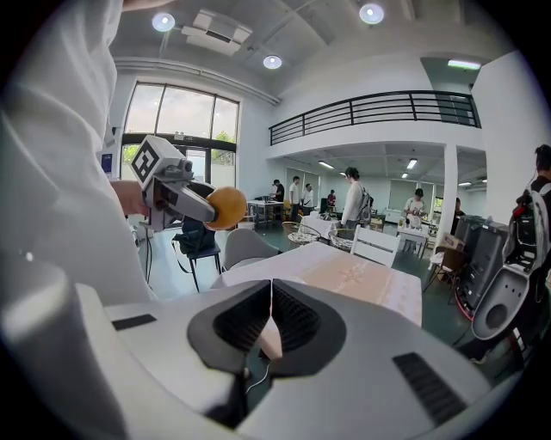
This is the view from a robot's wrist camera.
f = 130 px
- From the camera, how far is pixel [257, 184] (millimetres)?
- About 4860 mm
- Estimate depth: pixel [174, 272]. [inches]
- About 60.2 in
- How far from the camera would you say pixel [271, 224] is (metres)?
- About 4.235 m
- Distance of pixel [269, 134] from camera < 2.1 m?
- No
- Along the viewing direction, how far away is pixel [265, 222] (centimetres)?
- About 380.8 cm
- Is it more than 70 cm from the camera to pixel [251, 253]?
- Yes
